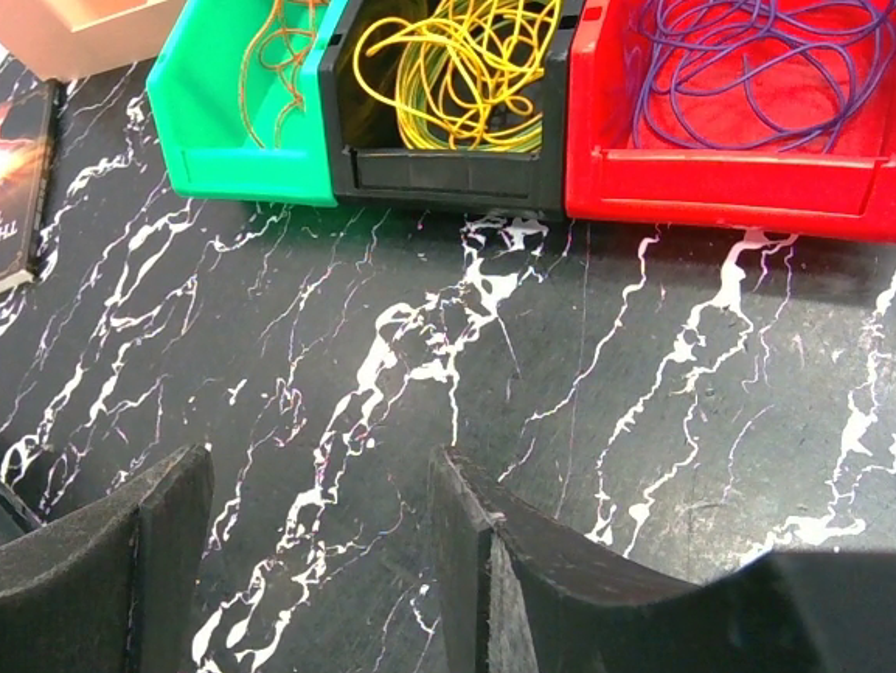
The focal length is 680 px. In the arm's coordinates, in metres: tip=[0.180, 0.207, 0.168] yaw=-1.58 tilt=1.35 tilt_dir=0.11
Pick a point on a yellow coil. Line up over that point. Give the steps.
Yellow coil: pixel (461, 81)
Going straight down, the gripper lands at: (506, 568)
Gap right in the picture: about 0.008 m, ignoring height (the point only appears left of the landing spot because of the viewpoint)
Gap up in the picture: about 0.264 m
Picture right, in the arm's axes = (cos(yaw), sin(yaw)) = (cos(-1.58), sin(-1.58)) = (-0.009, -1.000)
Picture up, in the arm's axes = (-sin(yaw), cos(yaw)) = (1.000, -0.009)
Move = gap right * picture right + gap up * picture up = 0.008 * (-0.009, -1.000) + 0.264 * (1.000, -0.009) = (0.264, -0.010) m
Goal = tip + move = (0.180, 0.207) + (0.264, -0.010) = (0.444, 0.197) m
Distance to move = sqrt(0.264^2 + (-0.010)^2) = 0.264 m
Lined up before moving (within 0.02 m)? 0.264 >= 0.02, so no
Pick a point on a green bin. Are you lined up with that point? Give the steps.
Green bin: pixel (219, 163)
Going straight down, the gripper lands at: (506, 568)
Gap right in the picture: about -0.129 m
Gap up in the picture: about 0.232 m
Picture right, in the arm's axes = (cos(yaw), sin(yaw)) = (cos(-1.58), sin(-1.58)) = (-0.009, -1.000)
Picture up, in the arm's axes = (-sin(yaw), cos(yaw)) = (1.000, -0.009)
Move = gap right * picture right + gap up * picture up = -0.129 * (-0.009, -1.000) + 0.232 * (1.000, -0.009) = (0.233, 0.127) m
Goal = tip + move = (0.180, 0.207) + (0.233, 0.127) = (0.413, 0.334) m
Distance to move = sqrt(0.233^2 + 0.127^2) = 0.265 m
Lined up (within 0.02 m)? 0.265 >= 0.02, so no
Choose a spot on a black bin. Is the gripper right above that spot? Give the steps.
Black bin: pixel (384, 174)
Going straight down, the gripper lands at: (506, 568)
Gap right in the picture: about -0.029 m
Gap up in the picture: about 0.186 m
Picture right, in the arm's axes = (cos(yaw), sin(yaw)) = (cos(-1.58), sin(-1.58)) = (-0.009, -1.000)
Picture up, in the arm's axes = (-sin(yaw), cos(yaw)) = (1.000, -0.009)
Move = gap right * picture right + gap up * picture up = -0.029 * (-0.009, -1.000) + 0.186 * (1.000, -0.009) = (0.186, 0.027) m
Goal = tip + move = (0.180, 0.207) + (0.186, 0.027) = (0.366, 0.234) m
Distance to move = sqrt(0.186^2 + 0.027^2) = 0.188 m
Lined up (within 0.02 m)? 0.188 >= 0.02, so no
